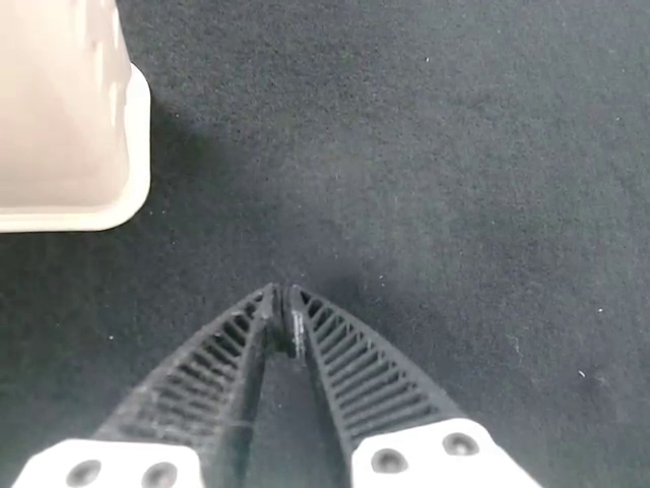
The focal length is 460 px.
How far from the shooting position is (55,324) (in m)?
0.147

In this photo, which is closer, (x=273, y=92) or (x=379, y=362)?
(x=379, y=362)

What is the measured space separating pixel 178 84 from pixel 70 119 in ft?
0.274

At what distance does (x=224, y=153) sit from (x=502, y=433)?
14.3cm

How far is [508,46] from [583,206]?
0.085 metres

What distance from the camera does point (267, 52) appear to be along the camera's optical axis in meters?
0.195

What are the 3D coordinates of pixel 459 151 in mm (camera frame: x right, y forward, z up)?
(60, 197, 36)

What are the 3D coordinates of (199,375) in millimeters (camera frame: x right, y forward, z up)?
(-26, 99, -30)

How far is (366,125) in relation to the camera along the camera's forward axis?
0.633 ft

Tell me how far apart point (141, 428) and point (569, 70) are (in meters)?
0.238

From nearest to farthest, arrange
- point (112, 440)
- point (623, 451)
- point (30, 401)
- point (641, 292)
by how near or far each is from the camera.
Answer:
point (112, 440) < point (30, 401) < point (623, 451) < point (641, 292)

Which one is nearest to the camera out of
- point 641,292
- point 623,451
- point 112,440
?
point 112,440

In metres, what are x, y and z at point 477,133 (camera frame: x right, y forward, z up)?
(0.069, 0.202, 0.045)

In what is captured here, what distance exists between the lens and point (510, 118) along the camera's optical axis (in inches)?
8.20

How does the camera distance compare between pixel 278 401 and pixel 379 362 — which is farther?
pixel 278 401

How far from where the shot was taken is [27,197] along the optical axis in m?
0.139

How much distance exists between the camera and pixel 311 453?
149mm

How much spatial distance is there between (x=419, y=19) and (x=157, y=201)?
0.147m

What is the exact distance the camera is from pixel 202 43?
19.1 cm

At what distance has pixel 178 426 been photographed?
0.086 meters

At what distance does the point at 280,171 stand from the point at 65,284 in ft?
0.275

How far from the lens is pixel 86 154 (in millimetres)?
121

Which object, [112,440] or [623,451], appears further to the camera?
[623,451]
